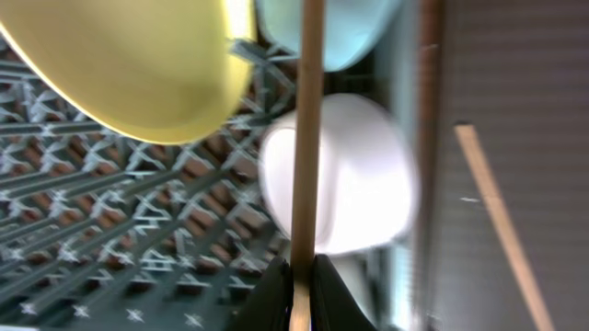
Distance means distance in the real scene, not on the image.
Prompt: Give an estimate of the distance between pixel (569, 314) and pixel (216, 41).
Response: Approximately 0.41 m

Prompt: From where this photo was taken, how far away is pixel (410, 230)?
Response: Approximately 0.20 m

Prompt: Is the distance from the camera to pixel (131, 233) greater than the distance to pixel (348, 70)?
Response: Yes

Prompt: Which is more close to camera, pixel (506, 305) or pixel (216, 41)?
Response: Pixel (216, 41)

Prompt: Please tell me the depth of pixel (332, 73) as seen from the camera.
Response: Approximately 0.27 m

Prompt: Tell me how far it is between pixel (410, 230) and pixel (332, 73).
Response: Approximately 0.15 m

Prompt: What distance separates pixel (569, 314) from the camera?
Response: Approximately 0.29 m

